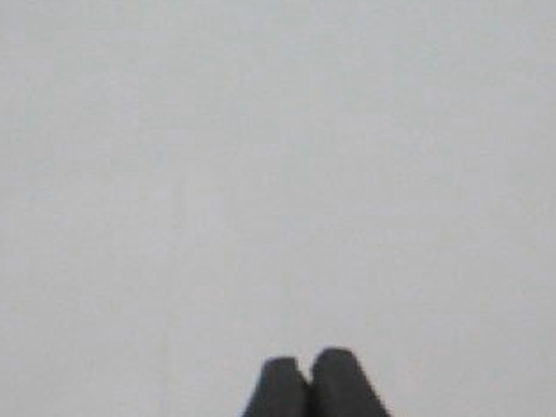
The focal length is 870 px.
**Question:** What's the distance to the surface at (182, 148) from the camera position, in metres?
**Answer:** 0.241 meters

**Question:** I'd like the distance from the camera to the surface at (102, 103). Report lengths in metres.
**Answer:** 0.237 meters

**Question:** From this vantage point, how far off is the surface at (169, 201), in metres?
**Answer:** 0.245 meters

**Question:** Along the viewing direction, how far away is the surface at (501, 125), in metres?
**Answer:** 0.249 meters

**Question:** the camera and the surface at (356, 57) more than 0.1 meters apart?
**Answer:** yes

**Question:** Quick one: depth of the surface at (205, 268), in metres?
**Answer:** 0.252 meters

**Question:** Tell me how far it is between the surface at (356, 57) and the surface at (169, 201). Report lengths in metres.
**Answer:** 0.066 meters

